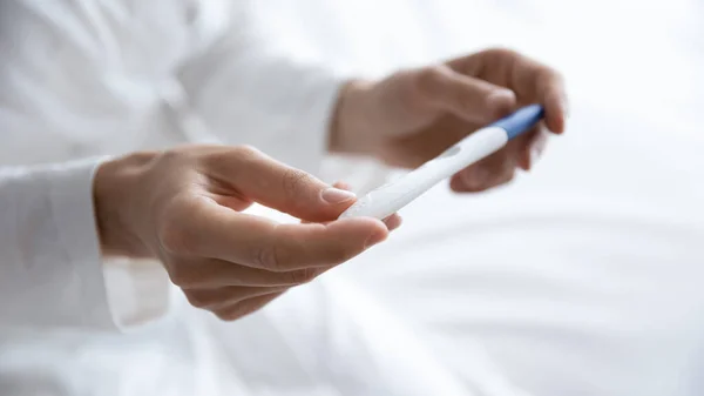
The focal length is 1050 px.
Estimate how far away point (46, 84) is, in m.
0.628
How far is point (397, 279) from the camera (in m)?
0.688
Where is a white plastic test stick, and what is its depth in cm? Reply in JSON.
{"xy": [445, 166], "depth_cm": 50.8}
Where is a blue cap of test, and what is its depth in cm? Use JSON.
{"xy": [520, 120], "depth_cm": 60.6}
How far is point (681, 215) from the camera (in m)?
0.724
